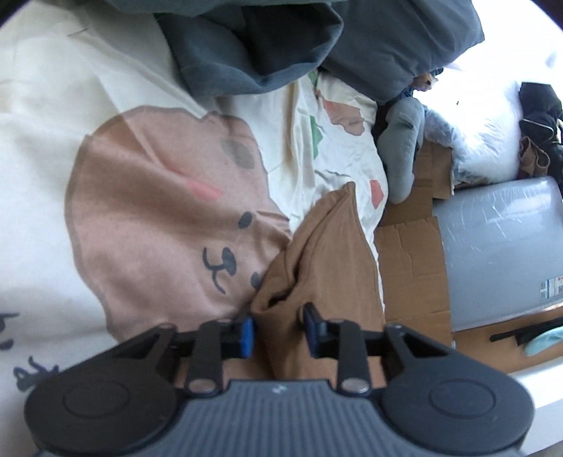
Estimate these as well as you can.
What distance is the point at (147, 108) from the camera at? About 0.098 m.
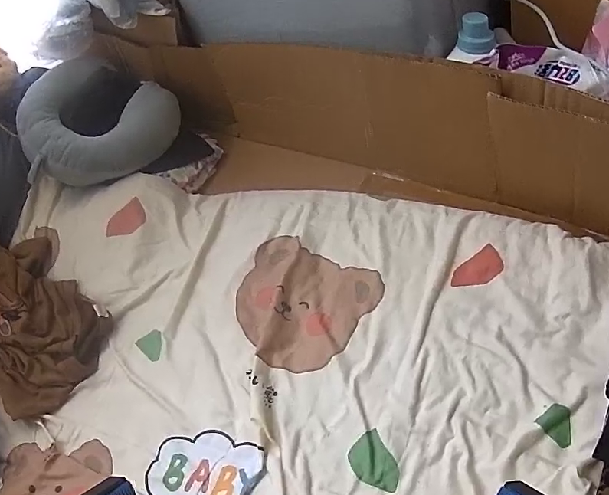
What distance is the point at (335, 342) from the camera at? About 0.715 m.
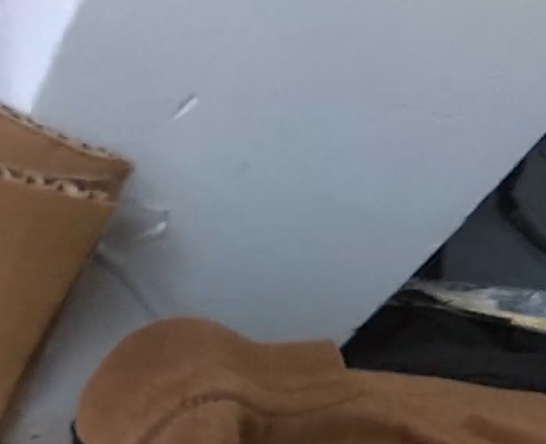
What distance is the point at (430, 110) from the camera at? About 0.247 m.
